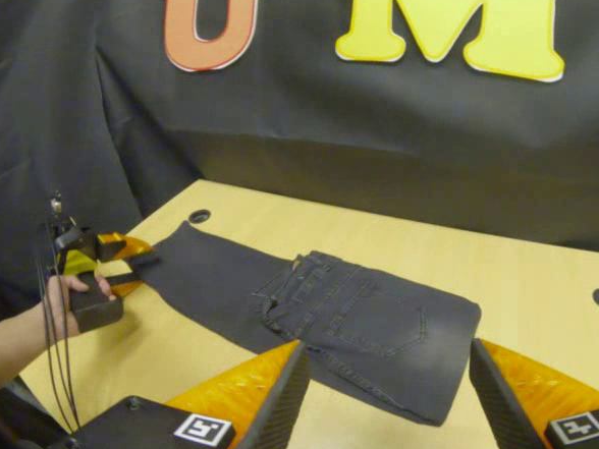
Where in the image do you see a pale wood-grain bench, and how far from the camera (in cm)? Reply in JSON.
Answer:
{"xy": [550, 268], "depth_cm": 46.5}

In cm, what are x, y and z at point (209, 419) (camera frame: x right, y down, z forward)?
(-3.3, 6.7, 8.2)

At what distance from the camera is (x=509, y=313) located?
1.359 feet

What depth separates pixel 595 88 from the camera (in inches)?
11.41

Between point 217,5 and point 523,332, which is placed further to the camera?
point 217,5

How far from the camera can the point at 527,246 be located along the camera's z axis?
52.2 centimetres

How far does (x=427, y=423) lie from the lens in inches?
11.91

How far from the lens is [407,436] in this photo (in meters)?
0.298

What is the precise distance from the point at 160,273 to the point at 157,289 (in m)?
0.051

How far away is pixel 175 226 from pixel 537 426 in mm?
800

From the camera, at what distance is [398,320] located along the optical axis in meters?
0.412

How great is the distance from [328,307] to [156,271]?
14.65 inches

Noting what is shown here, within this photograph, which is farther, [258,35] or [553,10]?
[258,35]

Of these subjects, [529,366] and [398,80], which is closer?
[529,366]

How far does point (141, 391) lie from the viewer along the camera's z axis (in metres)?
0.388

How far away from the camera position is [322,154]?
631 millimetres

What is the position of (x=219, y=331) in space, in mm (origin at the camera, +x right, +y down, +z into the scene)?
(-130, 180, 469)

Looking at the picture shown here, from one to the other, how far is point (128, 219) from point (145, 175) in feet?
0.786
